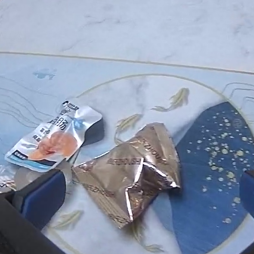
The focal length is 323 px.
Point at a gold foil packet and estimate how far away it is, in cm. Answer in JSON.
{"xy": [133, 167], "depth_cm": 30.0}
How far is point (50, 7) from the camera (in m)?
0.57
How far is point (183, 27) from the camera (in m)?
0.50
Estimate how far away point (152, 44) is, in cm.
47.5
